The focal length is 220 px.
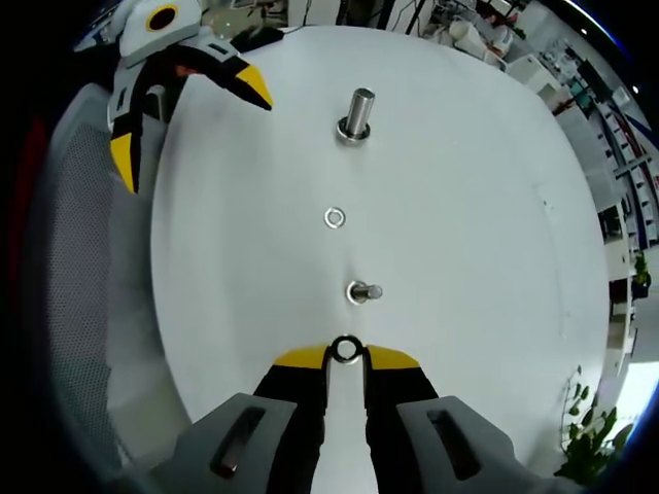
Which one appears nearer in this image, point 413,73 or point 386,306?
point 386,306

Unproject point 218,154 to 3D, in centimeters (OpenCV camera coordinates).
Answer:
(-12.9, -10.6, 19.7)

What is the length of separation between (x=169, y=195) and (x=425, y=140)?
30.9 cm

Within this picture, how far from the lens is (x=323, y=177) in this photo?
0.672 ft

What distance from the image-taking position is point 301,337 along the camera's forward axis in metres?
0.176

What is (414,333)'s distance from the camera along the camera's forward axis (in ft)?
0.615

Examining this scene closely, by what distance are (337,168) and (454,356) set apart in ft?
0.761

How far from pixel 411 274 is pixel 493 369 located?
17.8 centimetres

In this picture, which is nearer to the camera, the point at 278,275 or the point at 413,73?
the point at 278,275

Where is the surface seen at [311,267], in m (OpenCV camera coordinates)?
(-0.022, 0.013, 0.188)

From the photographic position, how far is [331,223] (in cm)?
19.7

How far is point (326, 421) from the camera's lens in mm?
162

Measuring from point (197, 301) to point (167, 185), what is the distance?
5.38 inches

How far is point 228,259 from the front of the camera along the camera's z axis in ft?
0.591

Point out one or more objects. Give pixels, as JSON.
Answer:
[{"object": "pinched washer", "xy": [347, 351]}]

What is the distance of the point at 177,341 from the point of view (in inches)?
6.26

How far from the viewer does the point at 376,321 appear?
185 millimetres

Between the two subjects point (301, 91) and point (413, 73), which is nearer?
point (301, 91)
